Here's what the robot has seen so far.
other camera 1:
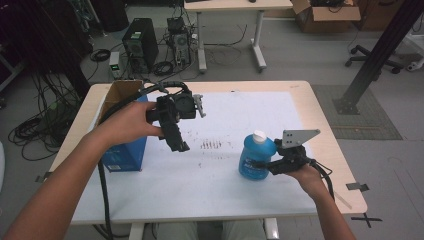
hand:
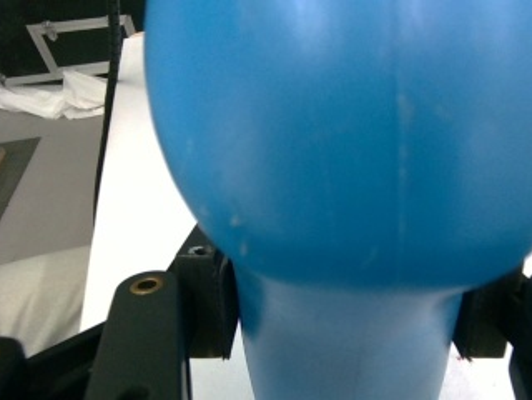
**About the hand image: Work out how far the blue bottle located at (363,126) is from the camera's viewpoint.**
Roughly 0.041 m.

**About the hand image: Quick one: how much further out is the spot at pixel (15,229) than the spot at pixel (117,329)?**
Around 1.185 m, I think.

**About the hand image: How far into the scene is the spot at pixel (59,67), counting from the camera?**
It's roughly 1.783 m from the lens.

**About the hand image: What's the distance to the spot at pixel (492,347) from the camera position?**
0.074 m from the camera.

